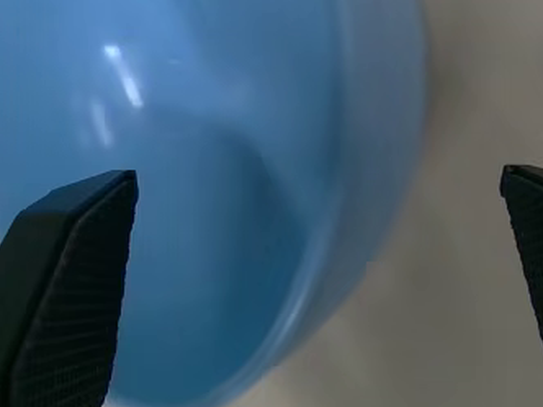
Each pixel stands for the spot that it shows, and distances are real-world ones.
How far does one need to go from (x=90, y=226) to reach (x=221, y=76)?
115mm

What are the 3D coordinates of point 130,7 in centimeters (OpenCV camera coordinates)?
(-4.4, -6.1, 19.4)

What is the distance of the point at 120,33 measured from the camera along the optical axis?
196 mm

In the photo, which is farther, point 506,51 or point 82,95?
point 82,95

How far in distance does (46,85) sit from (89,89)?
0.042 ft

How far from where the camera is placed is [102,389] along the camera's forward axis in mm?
86

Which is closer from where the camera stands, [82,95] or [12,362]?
[12,362]

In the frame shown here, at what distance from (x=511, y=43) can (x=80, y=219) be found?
0.326 ft

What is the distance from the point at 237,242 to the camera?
0.175m

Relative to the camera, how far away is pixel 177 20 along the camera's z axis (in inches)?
7.58

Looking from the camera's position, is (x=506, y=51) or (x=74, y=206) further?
(x=506, y=51)

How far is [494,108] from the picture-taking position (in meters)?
0.137

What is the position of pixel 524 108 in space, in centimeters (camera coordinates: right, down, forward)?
(5.3, -2.0, 13.4)

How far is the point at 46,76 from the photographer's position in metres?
0.194

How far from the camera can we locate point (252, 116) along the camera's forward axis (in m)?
0.181

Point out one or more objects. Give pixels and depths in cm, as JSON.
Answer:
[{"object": "blue bowl", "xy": [188, 66], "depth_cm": 19.4}]

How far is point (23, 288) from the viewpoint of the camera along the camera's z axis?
0.221 feet

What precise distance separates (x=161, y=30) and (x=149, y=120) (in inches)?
1.11
